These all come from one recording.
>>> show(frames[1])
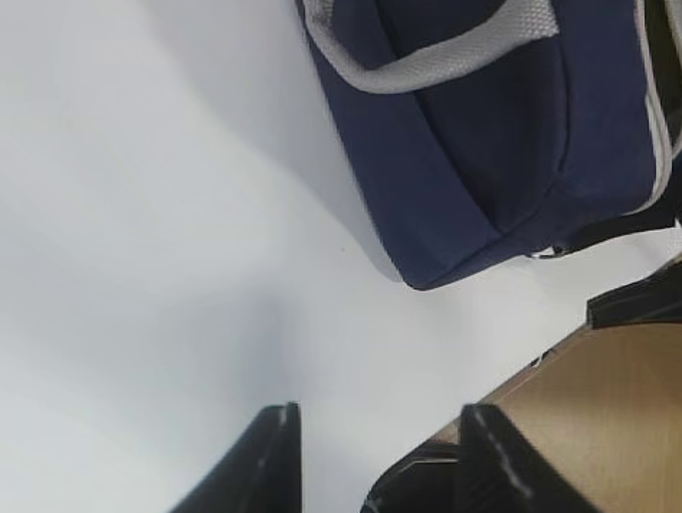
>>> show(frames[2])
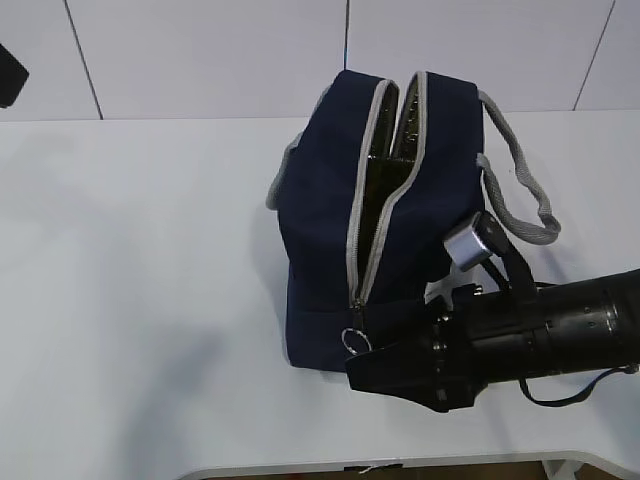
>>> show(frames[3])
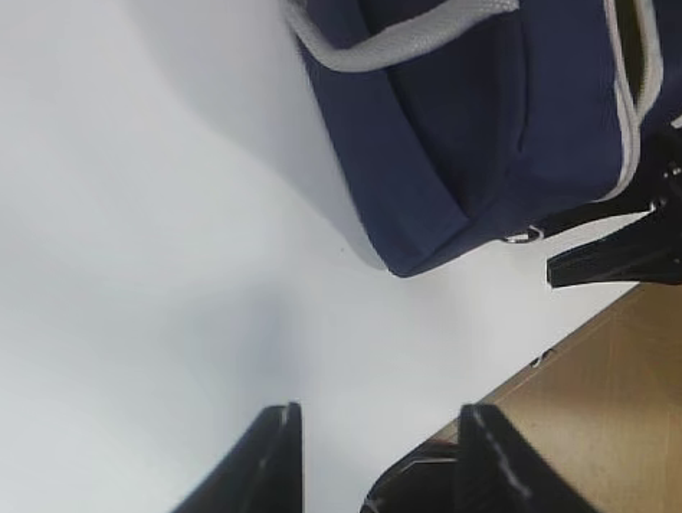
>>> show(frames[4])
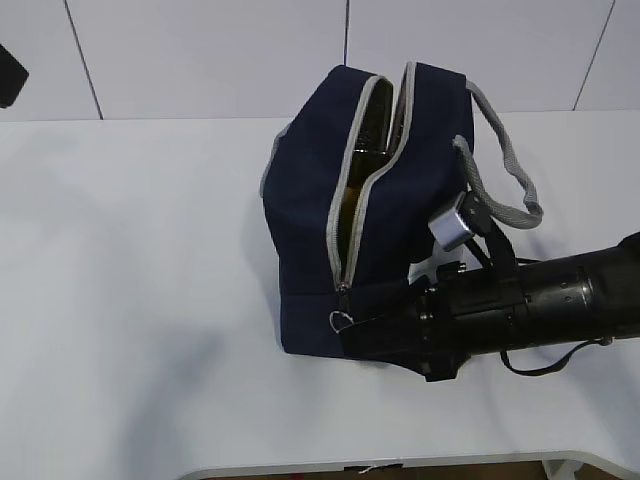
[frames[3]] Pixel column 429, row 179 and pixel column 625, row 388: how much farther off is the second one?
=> I'd say 104 cm.
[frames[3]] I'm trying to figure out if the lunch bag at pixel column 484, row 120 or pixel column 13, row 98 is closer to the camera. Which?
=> The lunch bag at pixel column 484, row 120 is nearer the lens.
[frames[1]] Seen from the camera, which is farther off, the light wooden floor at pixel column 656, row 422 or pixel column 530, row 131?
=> It would be the light wooden floor at pixel column 656, row 422.
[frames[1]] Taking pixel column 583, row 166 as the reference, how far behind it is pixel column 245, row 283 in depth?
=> Looks like 15 cm.
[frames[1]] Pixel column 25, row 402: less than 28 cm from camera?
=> no
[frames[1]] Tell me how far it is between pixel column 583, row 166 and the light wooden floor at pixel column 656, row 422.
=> My estimate is 129 cm.
